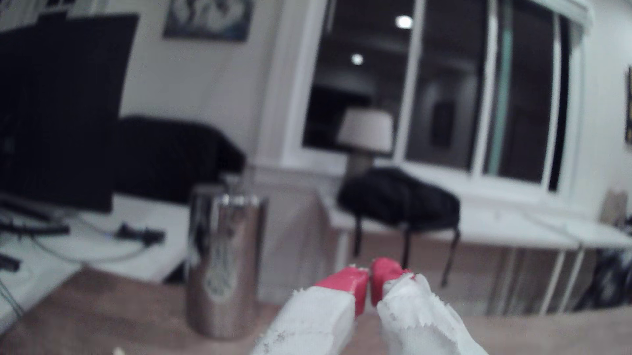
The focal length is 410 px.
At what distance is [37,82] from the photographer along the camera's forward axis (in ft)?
0.84

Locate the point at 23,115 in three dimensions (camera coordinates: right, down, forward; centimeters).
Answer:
(-28.7, -6.5, 25.9)

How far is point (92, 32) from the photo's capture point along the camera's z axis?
0.26 meters

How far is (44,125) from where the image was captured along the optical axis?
0.27 metres

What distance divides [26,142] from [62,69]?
0.256 feet

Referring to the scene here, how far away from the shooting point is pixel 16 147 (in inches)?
10.34

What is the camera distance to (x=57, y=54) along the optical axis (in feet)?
0.84

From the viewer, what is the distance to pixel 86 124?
27.2 cm

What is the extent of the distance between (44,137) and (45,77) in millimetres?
55

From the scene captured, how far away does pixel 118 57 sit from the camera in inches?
10.52

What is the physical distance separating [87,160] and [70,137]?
0.090 feet

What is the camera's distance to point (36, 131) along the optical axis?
26.5 cm

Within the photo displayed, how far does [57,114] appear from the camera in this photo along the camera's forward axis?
0.27 m

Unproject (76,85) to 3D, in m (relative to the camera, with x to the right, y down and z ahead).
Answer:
(-0.214, -0.084, 0.265)

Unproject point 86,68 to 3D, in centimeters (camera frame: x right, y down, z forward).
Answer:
(-20.4, -9.8, 26.4)
